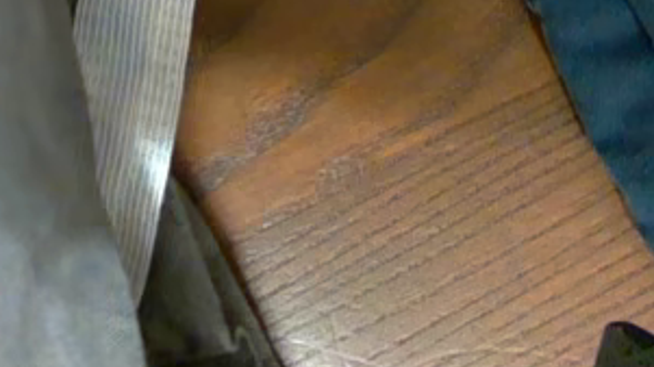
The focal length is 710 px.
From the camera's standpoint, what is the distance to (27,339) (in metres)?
0.176

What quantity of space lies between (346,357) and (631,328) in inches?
3.54

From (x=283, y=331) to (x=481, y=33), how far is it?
0.085m

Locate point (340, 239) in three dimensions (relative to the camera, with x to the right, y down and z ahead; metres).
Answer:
(0.003, 0.013, 0.172)

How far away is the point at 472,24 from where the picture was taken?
0.166 m

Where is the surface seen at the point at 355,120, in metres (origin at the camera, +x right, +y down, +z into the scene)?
(0.006, -0.015, 0.169)

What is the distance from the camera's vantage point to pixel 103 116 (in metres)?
0.168

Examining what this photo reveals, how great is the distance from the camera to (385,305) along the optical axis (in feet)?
0.573

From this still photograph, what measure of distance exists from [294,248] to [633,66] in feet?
0.288

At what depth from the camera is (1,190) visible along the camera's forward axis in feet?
0.561

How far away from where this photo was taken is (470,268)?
17.4 centimetres

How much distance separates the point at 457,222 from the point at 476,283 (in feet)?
0.050

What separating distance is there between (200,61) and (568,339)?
10.9 cm

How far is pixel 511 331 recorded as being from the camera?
17.6 centimetres

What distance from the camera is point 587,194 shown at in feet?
0.564

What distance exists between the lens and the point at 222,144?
169 millimetres

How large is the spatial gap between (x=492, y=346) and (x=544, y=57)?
6.9cm

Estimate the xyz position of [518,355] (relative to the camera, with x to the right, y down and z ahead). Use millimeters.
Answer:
(44, 40, 176)
